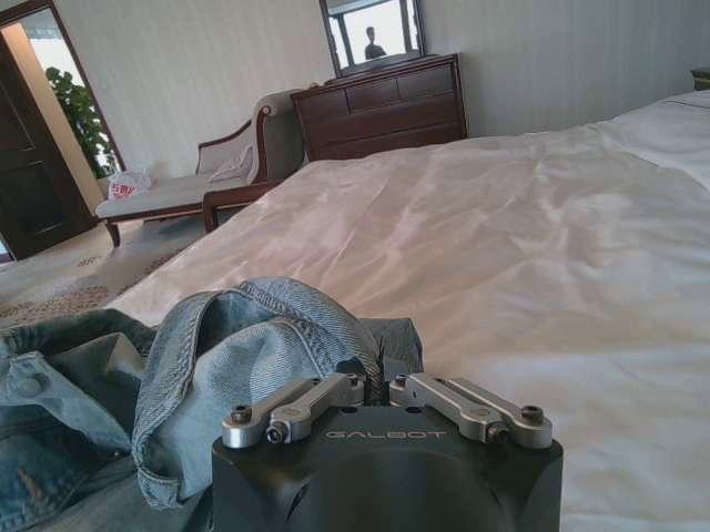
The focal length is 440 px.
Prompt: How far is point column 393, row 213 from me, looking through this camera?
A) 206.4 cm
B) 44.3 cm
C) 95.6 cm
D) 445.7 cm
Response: C

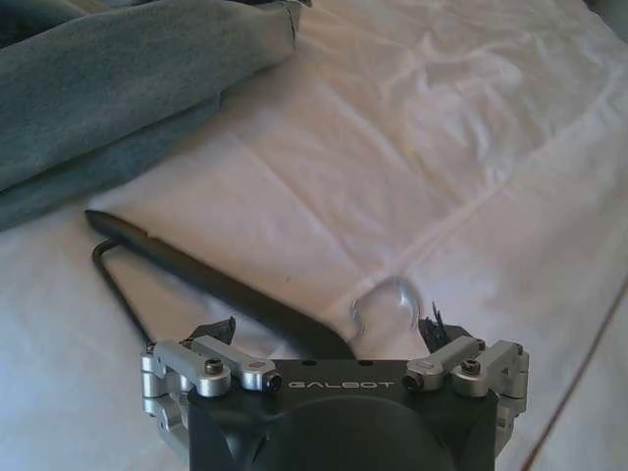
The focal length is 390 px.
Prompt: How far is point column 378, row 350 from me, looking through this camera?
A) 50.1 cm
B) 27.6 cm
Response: B

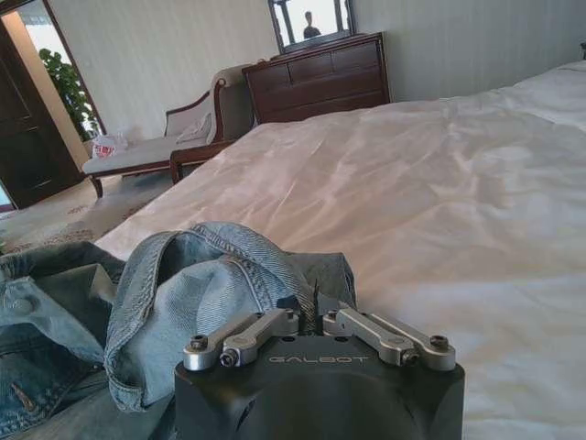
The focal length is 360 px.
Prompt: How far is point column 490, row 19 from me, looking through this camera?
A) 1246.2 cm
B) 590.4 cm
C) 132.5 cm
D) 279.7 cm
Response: D

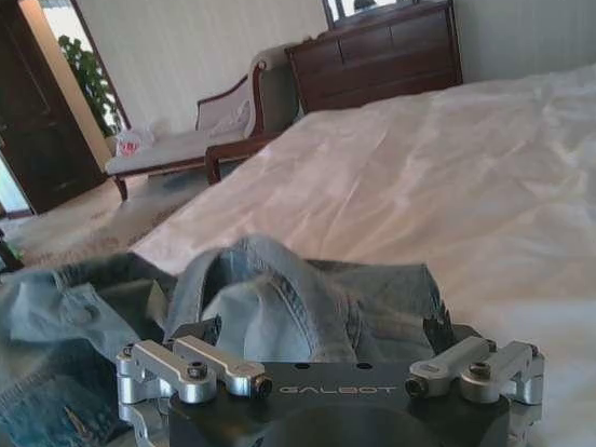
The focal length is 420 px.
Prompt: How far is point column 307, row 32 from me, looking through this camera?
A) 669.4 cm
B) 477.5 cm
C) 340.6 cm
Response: C

